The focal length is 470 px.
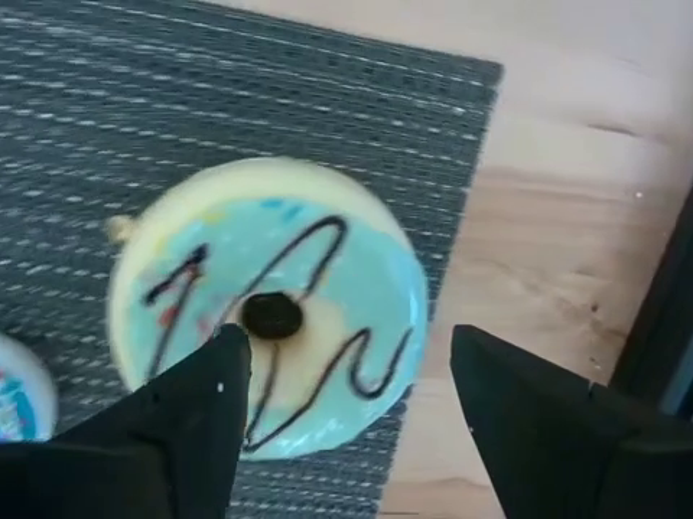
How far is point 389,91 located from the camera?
12.8 centimetres

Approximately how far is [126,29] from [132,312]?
0.07m

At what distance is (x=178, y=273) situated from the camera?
4.49 inches

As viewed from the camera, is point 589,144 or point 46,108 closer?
point 46,108

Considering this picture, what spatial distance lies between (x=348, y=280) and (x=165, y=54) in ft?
0.25

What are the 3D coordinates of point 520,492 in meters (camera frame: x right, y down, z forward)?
(0.029, 0.040, 0.082)

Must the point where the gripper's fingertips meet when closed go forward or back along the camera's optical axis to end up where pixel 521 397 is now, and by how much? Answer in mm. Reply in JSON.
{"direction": "back", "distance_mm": 29}

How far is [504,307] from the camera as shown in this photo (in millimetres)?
154

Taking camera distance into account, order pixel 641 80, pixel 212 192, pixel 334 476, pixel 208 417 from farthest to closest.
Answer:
1. pixel 334 476
2. pixel 641 80
3. pixel 212 192
4. pixel 208 417

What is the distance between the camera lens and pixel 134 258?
114mm

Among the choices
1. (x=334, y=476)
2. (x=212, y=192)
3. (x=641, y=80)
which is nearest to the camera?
(x=212, y=192)

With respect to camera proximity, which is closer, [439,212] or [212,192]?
[212,192]

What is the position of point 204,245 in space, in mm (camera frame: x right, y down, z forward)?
(-35, -3, 113)

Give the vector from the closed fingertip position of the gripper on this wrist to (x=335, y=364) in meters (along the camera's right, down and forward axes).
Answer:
(-0.004, 0.009, 0.019)

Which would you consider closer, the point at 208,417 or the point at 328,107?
the point at 208,417

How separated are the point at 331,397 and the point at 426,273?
4.7 centimetres

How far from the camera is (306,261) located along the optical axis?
0.12m

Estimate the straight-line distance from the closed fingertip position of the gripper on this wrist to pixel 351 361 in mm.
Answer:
20

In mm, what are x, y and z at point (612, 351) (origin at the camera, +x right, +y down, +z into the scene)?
(89, 31, 165)

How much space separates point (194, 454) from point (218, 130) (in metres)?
0.09

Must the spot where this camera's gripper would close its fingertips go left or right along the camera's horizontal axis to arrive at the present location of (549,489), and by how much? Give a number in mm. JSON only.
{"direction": "right", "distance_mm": 30}

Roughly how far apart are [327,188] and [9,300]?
0.332 ft

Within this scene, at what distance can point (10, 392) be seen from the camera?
12.8cm

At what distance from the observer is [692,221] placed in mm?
150

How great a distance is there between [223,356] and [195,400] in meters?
0.02

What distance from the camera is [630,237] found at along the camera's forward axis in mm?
152

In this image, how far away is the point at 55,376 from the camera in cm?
14.2
